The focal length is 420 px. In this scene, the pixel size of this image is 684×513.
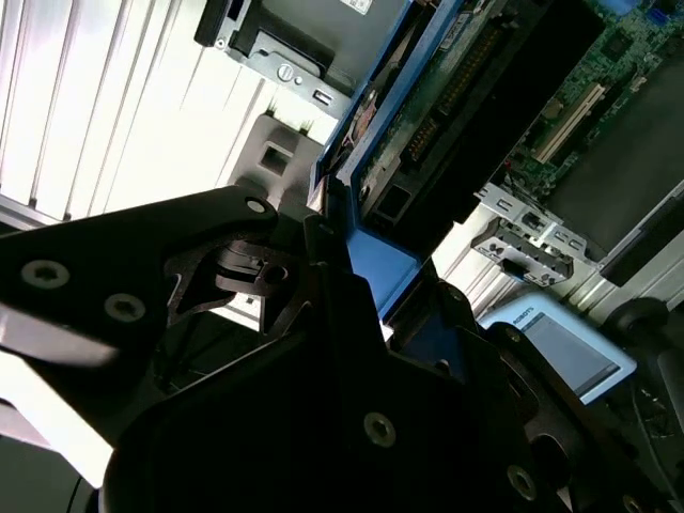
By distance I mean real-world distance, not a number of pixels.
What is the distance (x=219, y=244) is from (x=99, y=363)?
1.53 inches

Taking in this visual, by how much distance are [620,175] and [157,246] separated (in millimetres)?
407

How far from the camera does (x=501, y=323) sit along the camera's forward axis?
0.417 ft

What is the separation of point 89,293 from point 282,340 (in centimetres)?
3.5

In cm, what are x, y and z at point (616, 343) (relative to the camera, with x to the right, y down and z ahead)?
(36.7, 11.9, 55.8)

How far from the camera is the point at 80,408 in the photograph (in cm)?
6.1

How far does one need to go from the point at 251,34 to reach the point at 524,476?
0.262 m

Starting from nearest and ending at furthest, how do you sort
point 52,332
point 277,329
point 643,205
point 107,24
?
point 52,332
point 277,329
point 643,205
point 107,24

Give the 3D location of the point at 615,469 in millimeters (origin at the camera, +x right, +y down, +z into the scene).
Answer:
(58, 46, 89)

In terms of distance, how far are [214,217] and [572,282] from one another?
0.555m

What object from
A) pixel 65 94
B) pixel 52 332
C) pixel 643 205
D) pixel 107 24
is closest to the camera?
pixel 52 332

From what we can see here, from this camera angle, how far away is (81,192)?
485mm

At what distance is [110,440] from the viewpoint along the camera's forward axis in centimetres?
6.0

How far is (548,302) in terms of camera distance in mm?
518

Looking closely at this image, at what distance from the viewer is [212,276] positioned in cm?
10.6

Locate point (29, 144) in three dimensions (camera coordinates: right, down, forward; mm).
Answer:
(-341, -120, 457)

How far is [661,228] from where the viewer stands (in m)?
0.311

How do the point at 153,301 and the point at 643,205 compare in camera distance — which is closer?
the point at 153,301

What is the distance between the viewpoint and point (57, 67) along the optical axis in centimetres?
41.9

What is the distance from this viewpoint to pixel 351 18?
10.12 inches

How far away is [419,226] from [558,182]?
39.3 centimetres

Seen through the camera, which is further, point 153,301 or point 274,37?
point 274,37

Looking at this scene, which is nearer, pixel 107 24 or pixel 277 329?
pixel 277 329
